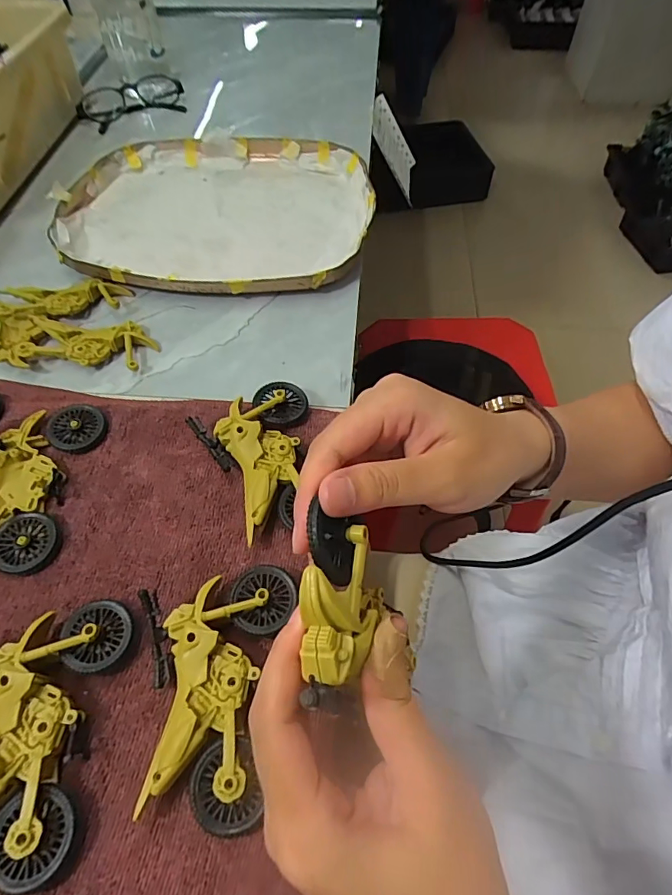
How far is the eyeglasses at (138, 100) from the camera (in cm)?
59.8
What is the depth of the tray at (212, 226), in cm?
47.6
